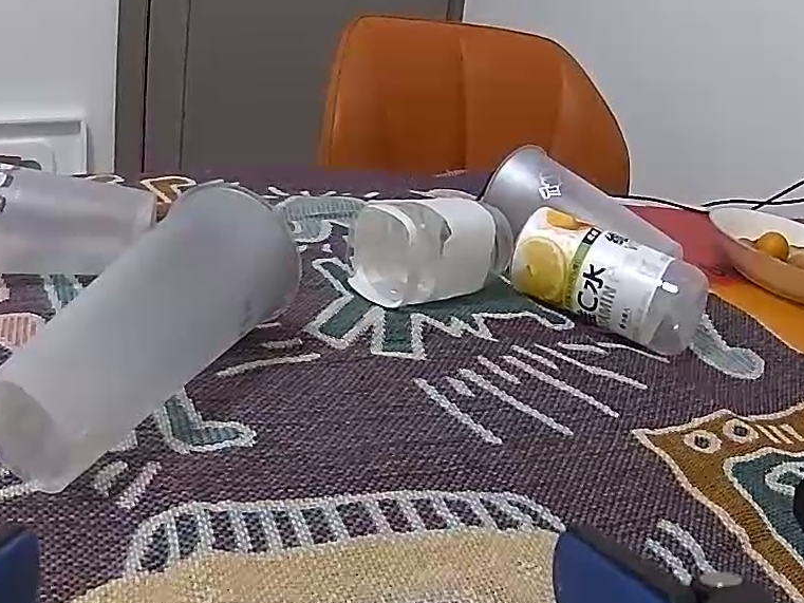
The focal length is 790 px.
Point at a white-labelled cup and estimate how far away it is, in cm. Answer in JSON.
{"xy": [419, 252], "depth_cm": 46.8}
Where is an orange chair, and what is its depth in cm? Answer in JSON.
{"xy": [467, 105], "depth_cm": 105.6}
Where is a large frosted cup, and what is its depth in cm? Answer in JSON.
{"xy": [139, 326], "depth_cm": 34.6}
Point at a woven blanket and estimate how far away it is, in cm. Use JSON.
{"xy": [361, 464], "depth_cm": 35.1}
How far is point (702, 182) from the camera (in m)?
1.197
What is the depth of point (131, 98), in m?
1.794
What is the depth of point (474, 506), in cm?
33.0
